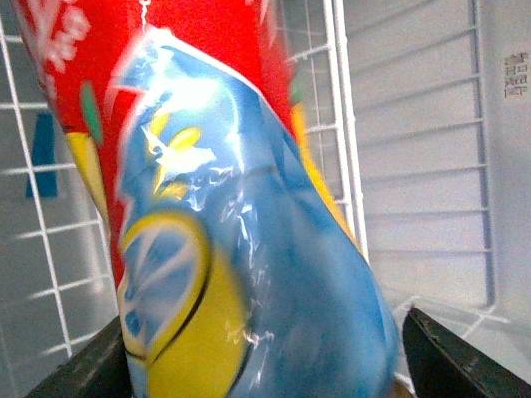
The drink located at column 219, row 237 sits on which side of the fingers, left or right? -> left
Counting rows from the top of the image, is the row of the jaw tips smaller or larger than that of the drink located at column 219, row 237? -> larger
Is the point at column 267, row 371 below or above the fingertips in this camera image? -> below
